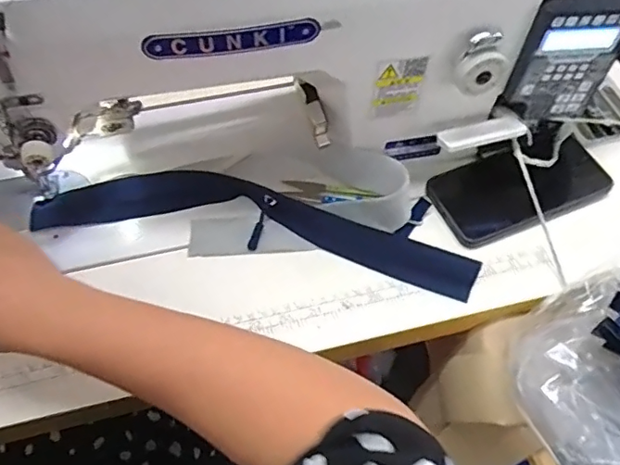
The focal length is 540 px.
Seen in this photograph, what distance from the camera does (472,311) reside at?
452mm

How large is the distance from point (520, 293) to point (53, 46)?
39.6 cm

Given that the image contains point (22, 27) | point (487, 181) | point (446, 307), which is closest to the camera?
point (22, 27)

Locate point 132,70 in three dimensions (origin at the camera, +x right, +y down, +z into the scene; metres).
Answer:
(-0.120, -0.110, 0.367)

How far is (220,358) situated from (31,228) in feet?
0.83

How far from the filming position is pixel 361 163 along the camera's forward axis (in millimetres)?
504

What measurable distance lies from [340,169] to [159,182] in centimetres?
16.8

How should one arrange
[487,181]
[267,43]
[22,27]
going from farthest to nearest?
1. [487,181]
2. [267,43]
3. [22,27]

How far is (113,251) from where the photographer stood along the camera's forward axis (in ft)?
1.56

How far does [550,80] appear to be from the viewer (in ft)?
1.46

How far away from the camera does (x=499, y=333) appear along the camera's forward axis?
462 millimetres

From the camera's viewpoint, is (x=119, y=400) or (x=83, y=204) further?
(x=83, y=204)

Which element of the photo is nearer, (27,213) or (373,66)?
(373,66)

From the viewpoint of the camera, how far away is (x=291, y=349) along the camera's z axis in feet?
1.15

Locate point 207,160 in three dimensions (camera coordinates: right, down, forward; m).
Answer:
(-0.100, -0.070, 0.523)

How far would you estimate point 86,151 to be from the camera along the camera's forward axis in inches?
21.20

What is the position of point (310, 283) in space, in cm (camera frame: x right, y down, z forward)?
(0.1, 4.4, 45.9)

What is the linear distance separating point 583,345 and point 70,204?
1.466 feet

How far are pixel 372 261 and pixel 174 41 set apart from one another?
0.24m

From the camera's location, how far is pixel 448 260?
1.512 feet

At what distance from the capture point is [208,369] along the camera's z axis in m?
0.33

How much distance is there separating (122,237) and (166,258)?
47 millimetres

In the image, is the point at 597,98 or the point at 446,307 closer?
the point at 446,307
